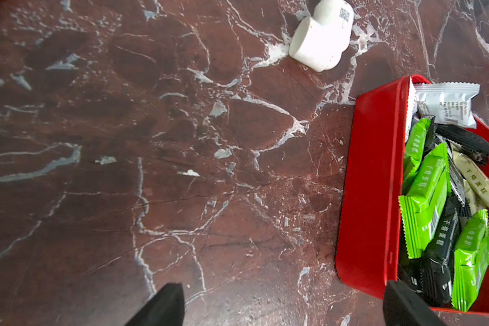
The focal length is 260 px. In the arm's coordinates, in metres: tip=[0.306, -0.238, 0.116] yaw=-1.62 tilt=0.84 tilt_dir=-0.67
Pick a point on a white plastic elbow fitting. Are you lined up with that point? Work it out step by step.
White plastic elbow fitting: at (320, 40)
Going straight down, the gripper lands at: (203, 248)
Gap right in the picture ≈ 0.078 m
Gap up in the picture ≈ 0.151 m
Picture right, in the arm's axes = (cos(yaw), sin(yaw)) = (cos(-1.62), sin(-1.62)) = (-0.049, -0.999)
Picture up, in the arm's axes = (-sin(yaw), cos(yaw)) = (0.999, -0.049)
Move = gap right * picture right + gap up * picture up = 0.078 * (-0.049, -0.999) + 0.151 * (0.999, -0.049) = (0.147, -0.085) m
Goal = tip + move = (0.306, -0.238) + (0.147, -0.085) = (0.453, -0.323) m
Length of the move = sqrt(0.147^2 + (-0.085)^2) = 0.170 m
Lined up (within 0.02 m)? 0.170 >= 0.02, so no
